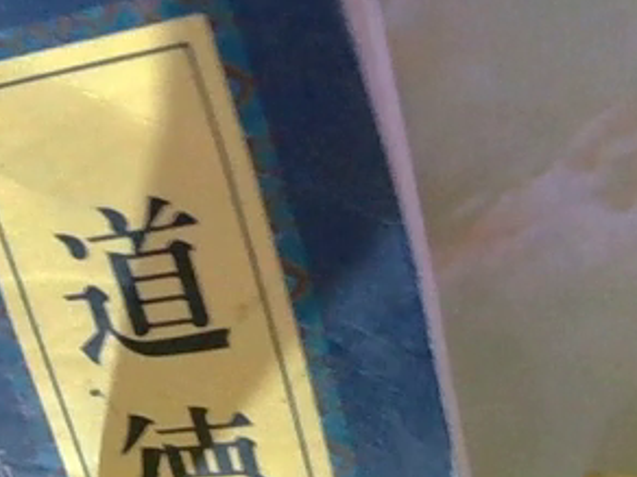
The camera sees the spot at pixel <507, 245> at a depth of 88mm.
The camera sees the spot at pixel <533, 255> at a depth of 88mm.
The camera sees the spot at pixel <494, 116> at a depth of 84mm.
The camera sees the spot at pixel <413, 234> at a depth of 80mm.
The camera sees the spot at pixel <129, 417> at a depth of 88mm.
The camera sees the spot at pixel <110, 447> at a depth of 90mm.
